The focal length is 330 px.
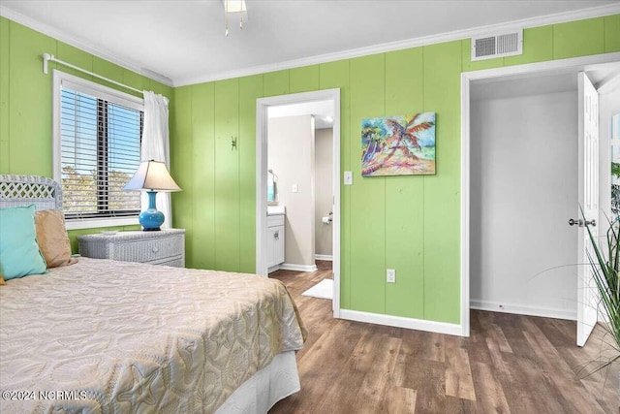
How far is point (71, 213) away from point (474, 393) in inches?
131

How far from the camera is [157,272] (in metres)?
1.85

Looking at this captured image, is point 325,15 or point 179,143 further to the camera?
point 179,143

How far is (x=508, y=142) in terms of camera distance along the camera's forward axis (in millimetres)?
3305

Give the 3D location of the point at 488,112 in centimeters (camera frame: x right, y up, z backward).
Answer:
(182, 96, -335)

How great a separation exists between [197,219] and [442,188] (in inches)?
103

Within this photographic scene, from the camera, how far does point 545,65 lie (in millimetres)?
2465

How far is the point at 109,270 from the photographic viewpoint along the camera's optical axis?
1.95 meters

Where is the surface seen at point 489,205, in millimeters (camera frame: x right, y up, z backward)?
(1848, 20, -3381)

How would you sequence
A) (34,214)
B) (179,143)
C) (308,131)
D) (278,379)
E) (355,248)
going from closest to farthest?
(278,379)
(34,214)
(355,248)
(179,143)
(308,131)

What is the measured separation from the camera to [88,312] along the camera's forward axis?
1.20 metres

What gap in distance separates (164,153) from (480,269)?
11.8 ft

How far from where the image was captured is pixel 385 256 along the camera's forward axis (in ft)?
9.66

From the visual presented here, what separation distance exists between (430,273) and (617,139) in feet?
5.65

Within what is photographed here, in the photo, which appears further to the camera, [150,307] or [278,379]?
[278,379]

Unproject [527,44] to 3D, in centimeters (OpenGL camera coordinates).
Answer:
(166, 124, -251)

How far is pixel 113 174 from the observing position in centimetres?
323

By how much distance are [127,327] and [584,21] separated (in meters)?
3.36

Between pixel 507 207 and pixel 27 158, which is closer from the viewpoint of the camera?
pixel 27 158

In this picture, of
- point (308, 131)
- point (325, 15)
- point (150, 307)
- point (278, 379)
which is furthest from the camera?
point (308, 131)

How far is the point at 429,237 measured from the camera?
2795 mm

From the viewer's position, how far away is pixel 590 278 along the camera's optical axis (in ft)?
7.87

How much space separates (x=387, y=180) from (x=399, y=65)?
1.01 meters
